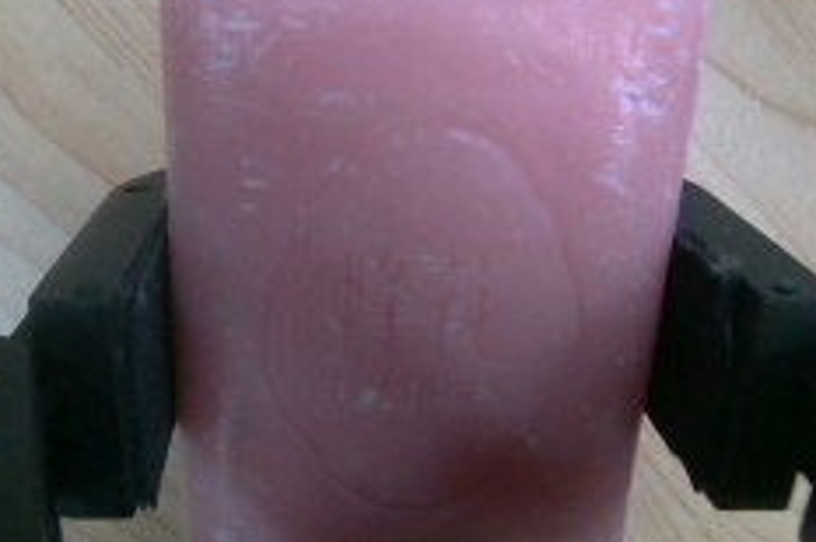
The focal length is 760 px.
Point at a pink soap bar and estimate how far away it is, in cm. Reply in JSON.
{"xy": [432, 75], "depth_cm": 6.0}
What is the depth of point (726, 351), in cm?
6.8
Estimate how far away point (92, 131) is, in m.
0.140
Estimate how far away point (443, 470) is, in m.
0.071
